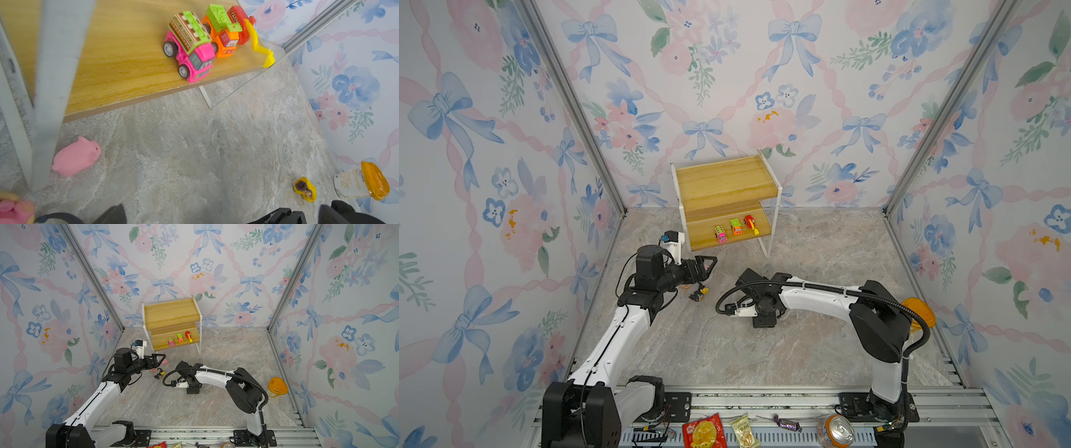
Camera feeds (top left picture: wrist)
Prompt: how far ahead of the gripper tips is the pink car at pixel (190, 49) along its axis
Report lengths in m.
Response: 0.102 m

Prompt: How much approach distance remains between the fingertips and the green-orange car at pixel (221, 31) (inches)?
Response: 6.3 in

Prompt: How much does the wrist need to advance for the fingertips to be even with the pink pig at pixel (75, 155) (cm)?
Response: 11.1 cm

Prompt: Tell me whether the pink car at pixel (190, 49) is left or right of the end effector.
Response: left

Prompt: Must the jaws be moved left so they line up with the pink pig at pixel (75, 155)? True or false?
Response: true

